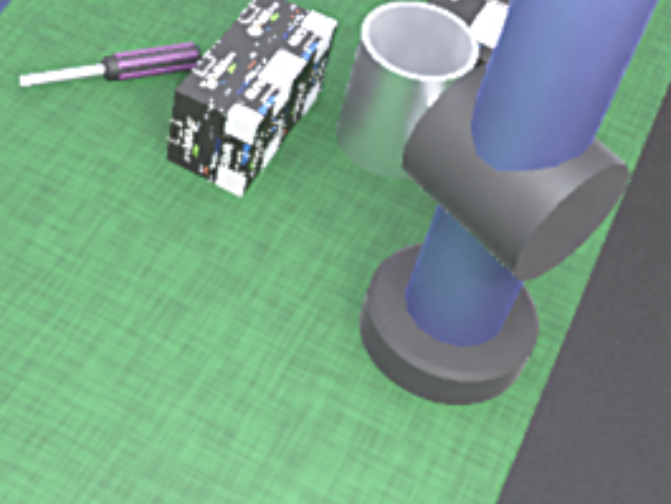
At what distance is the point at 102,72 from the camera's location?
3.045 ft

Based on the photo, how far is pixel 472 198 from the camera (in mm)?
696

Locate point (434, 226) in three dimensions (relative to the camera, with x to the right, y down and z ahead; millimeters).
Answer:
(57, -15, 758)

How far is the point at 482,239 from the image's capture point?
707 millimetres

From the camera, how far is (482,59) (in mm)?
959

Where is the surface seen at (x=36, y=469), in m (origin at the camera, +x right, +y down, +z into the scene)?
(-0.173, 0.126, 0.724)

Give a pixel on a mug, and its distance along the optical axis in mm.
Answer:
(396, 94), 870 mm

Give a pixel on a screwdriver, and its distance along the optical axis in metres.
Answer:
(127, 64), 0.928 metres

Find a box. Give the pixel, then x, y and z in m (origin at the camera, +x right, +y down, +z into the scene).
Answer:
(249, 92), at (-0.058, -0.108, 0.858)

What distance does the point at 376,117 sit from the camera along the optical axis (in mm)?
892

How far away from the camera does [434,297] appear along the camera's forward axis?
0.78 m

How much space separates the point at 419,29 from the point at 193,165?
0.622 ft

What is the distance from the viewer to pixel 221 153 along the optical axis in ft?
2.85

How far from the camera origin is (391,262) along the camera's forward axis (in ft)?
2.73
